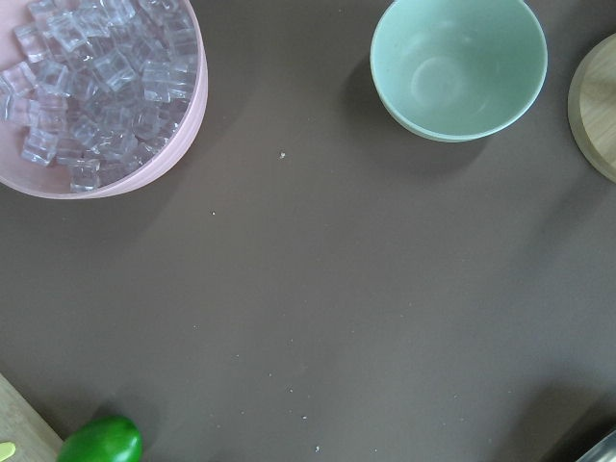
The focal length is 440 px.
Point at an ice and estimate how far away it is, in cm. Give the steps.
Pixel: (39, 146)
Edge pixels: (35, 163), (45, 132)
Span in the image = sqrt((45 - 35)^2 + (163 - 132)^2) = 33 px
Physical span: about 2.8 cm
Depth = focal length * physical span / span in the image = 440 * 2.8 / 33 = 37.3 cm
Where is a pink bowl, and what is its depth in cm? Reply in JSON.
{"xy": [35, 180], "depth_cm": 35.5}
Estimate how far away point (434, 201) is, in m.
0.391
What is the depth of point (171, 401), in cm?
39.1
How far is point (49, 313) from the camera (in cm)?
40.9
